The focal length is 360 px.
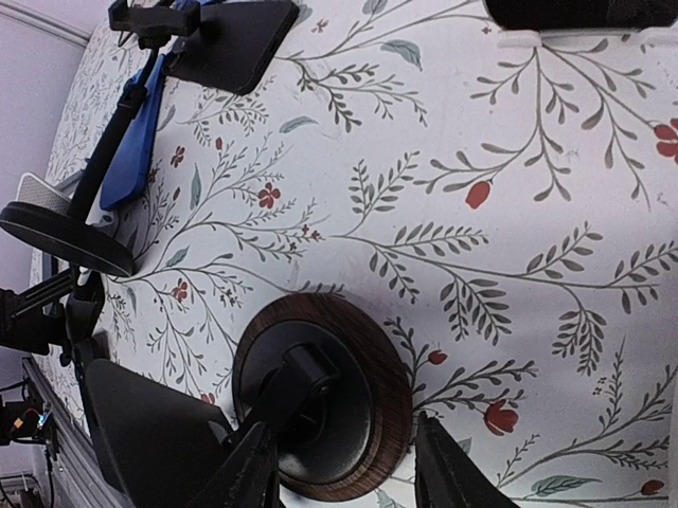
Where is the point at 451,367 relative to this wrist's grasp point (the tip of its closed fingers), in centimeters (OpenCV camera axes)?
(3.8, -1.1, 2.6)

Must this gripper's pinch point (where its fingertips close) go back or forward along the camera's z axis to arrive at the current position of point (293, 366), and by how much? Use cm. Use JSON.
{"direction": "forward", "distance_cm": 3.4}

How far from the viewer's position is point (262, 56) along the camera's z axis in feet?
0.619

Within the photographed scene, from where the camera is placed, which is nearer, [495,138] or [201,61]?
[495,138]

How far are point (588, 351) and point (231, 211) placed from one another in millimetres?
179

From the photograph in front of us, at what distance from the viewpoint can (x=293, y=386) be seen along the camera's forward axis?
127mm

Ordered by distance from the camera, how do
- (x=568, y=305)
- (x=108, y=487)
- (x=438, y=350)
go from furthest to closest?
(x=108, y=487)
(x=438, y=350)
(x=568, y=305)

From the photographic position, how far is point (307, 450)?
13.6cm

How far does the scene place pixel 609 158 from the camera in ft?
0.319

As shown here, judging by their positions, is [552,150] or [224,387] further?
[224,387]

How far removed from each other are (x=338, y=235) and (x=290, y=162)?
0.048 metres

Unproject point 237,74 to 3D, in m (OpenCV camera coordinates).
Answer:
(-0.063, -0.109, 0.198)

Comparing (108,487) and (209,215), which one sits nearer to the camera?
(209,215)

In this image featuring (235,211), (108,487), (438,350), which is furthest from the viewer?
(108,487)

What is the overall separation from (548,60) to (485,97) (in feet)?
0.102

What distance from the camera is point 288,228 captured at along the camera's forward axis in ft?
0.548

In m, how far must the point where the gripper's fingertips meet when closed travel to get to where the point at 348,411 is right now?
0.035

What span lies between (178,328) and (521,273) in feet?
0.631

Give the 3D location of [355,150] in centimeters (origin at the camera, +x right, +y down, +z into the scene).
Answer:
(0.6, -4.4, 15.3)

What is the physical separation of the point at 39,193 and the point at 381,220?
28.3 cm

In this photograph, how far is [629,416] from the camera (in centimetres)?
8.3

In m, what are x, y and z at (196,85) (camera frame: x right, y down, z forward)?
(-0.109, -0.126, 0.238)

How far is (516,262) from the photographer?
112 mm

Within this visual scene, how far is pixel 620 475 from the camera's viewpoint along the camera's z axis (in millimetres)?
80

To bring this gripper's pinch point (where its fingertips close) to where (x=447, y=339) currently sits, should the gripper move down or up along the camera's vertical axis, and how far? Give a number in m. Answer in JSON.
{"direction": "up", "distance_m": 0.022}

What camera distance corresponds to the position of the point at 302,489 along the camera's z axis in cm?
13.7

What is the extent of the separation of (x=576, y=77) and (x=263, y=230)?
156 mm
